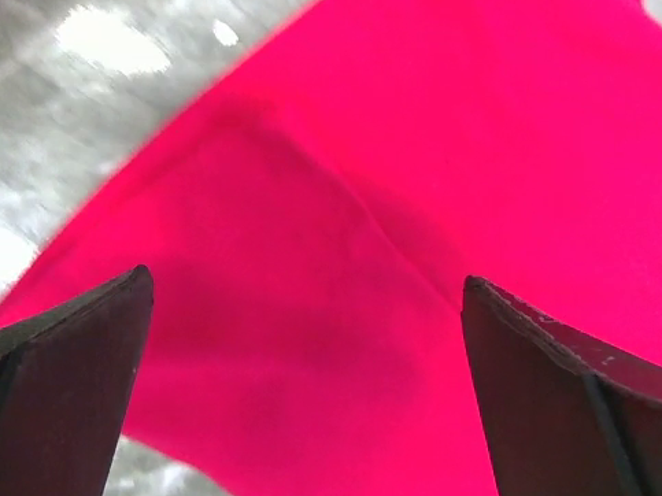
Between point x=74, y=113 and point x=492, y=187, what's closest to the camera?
point x=74, y=113
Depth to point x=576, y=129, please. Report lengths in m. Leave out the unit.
0.246
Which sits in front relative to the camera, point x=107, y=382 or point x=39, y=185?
point x=107, y=382
